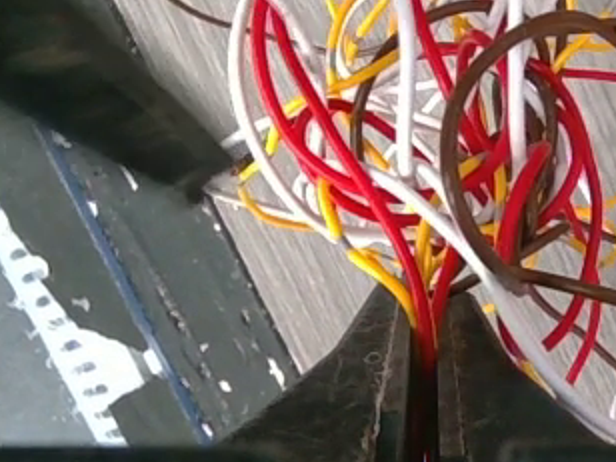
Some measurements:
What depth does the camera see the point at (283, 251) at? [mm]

~307 mm

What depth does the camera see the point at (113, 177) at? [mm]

~341 mm

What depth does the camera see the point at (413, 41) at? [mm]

~122 mm

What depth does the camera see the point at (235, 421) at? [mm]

~352 mm

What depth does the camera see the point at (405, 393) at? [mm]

~98 mm

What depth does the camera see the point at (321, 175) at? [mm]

~122 mm

